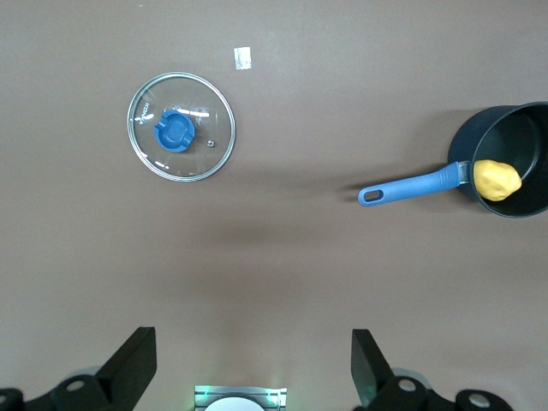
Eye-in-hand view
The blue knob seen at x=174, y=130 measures 5.4 cm across.
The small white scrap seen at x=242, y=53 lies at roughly 50.5 cm from the camera.
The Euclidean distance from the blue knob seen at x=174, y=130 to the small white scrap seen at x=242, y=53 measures 15.8 cm.
